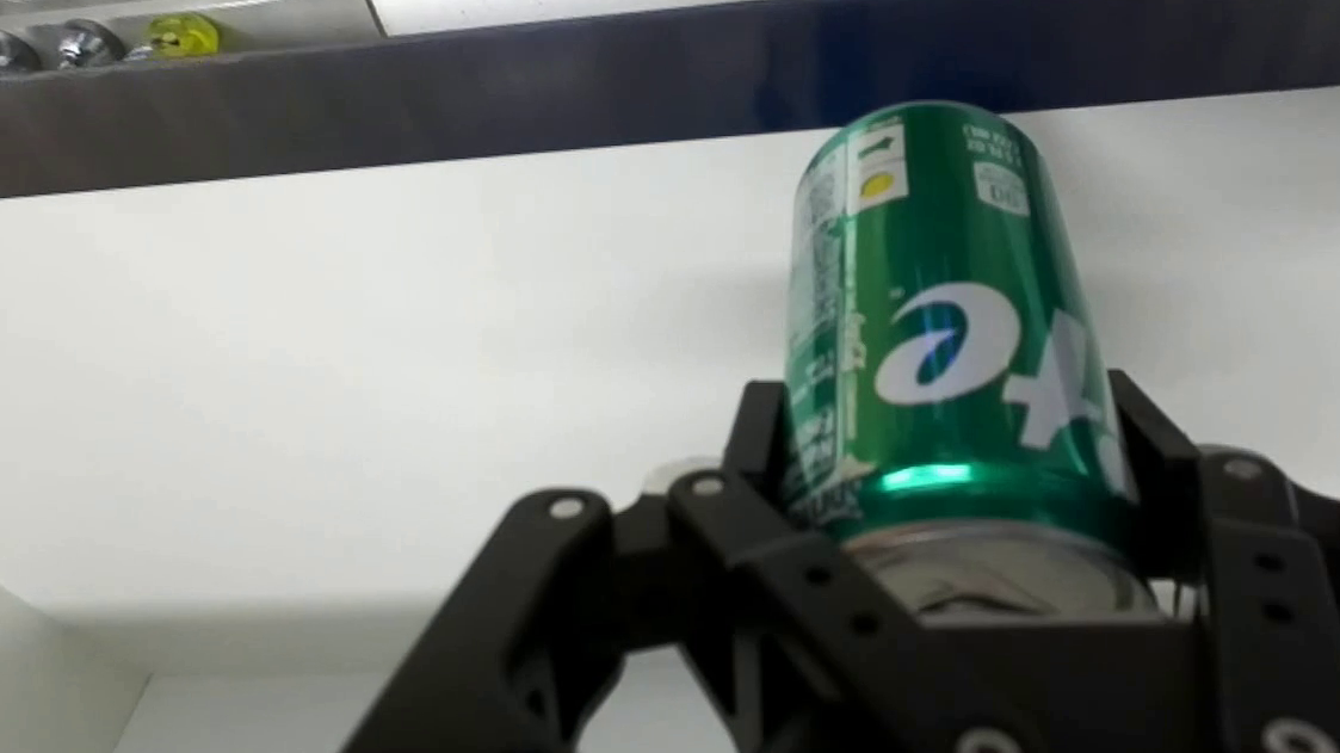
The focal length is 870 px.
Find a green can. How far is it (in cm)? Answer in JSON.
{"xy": [957, 473], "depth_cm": 12.3}
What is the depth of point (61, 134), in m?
0.261
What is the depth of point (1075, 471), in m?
0.124
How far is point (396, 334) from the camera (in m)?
0.273
